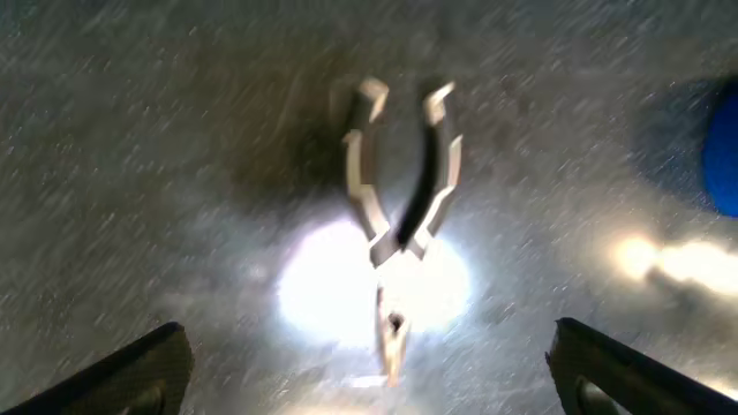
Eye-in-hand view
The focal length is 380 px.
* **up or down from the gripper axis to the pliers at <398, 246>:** down
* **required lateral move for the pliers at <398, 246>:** right
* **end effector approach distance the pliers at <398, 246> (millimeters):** 99
